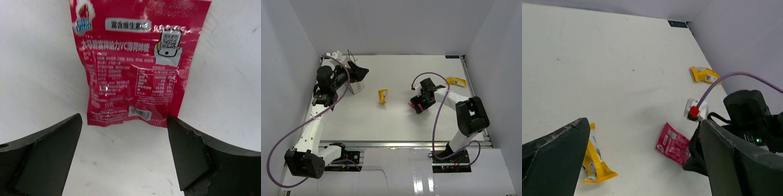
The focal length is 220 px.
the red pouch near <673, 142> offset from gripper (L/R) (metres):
0.062 right
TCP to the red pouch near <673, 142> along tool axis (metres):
0.191
